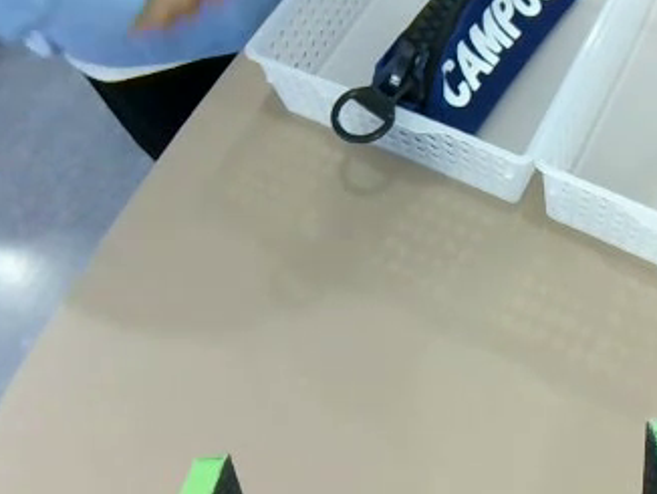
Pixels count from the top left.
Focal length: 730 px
measured distance the spot at pixel (649, 222) to the navy pouch at pixel (486, 21)	8 inches.
measured distance the spot at pixel (470, 63) to the spot at pixel (77, 168)	59 inches.
measured distance the spot at pixel (327, 369) to the spot at pixel (47, 67)	71 inches.
measured distance the spot at pixel (436, 486) to the spot at pixel (1, 466)	12 inches.
